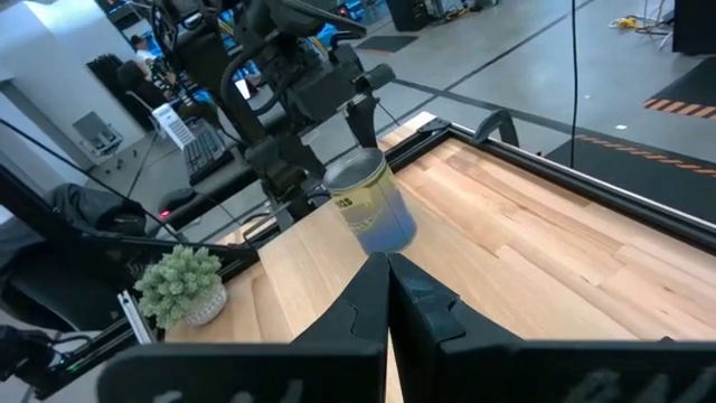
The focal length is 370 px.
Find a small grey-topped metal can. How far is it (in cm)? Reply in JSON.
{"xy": [359, 180], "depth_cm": 34.1}
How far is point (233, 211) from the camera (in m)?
1.091
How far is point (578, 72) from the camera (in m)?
2.381
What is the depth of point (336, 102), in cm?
35.5
